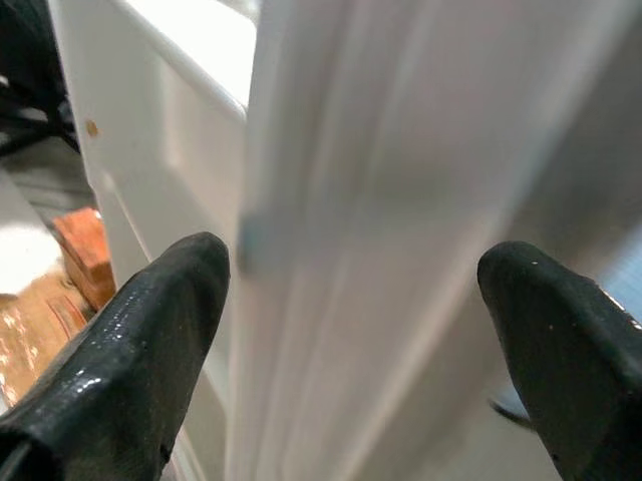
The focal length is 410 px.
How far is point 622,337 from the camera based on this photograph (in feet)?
0.205

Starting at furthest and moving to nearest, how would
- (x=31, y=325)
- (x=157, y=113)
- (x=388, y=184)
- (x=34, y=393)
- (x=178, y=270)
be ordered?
(x=31, y=325) > (x=157, y=113) > (x=388, y=184) > (x=178, y=270) > (x=34, y=393)

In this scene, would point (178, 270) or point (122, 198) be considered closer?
point (178, 270)

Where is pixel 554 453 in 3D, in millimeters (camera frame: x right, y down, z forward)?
(42, 39, 74)

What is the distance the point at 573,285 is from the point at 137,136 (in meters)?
0.419

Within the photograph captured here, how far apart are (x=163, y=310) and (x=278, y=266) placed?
2.51 inches

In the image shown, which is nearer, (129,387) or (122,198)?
(129,387)

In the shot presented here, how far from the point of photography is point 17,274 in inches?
39.25

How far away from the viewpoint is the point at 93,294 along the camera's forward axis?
2.867 feet

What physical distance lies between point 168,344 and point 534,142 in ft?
0.308

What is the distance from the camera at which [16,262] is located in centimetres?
102.4

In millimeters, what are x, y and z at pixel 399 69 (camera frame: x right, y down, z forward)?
(18, -39, 95)

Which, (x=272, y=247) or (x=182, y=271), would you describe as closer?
(x=182, y=271)

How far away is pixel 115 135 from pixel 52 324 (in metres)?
0.711

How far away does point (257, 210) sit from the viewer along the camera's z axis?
119mm

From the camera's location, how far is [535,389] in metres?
0.080

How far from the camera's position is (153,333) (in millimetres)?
63

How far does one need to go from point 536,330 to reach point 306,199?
0.066 metres

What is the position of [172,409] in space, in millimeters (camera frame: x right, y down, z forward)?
(-26, 30, 70)

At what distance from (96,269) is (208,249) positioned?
87.4cm

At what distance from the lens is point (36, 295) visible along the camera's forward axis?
948 mm

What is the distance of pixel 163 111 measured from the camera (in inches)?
15.68

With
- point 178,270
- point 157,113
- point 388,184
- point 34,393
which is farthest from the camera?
point 157,113
